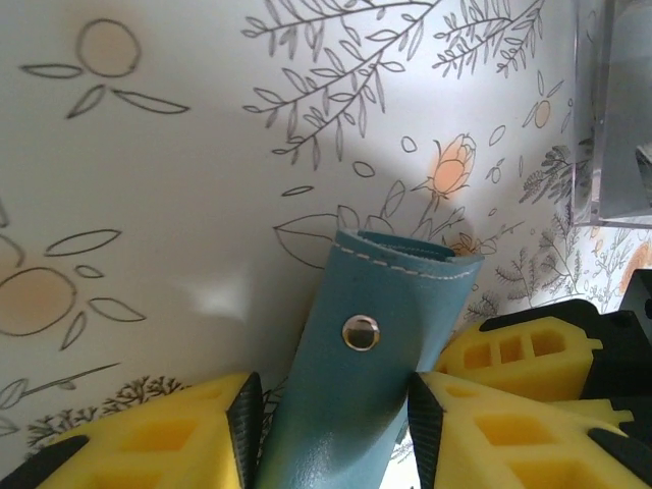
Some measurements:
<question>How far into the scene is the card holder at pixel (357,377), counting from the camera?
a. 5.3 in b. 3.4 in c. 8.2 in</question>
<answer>b</answer>
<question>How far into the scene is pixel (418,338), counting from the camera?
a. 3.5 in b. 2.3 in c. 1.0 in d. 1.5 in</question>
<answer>a</answer>
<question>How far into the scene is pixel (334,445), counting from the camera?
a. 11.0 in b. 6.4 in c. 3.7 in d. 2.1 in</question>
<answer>c</answer>
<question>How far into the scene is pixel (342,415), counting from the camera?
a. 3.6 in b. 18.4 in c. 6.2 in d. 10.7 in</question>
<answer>a</answer>
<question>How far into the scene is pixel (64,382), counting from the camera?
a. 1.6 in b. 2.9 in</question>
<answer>b</answer>
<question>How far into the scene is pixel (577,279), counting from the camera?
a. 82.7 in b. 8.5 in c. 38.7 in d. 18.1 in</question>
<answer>b</answer>
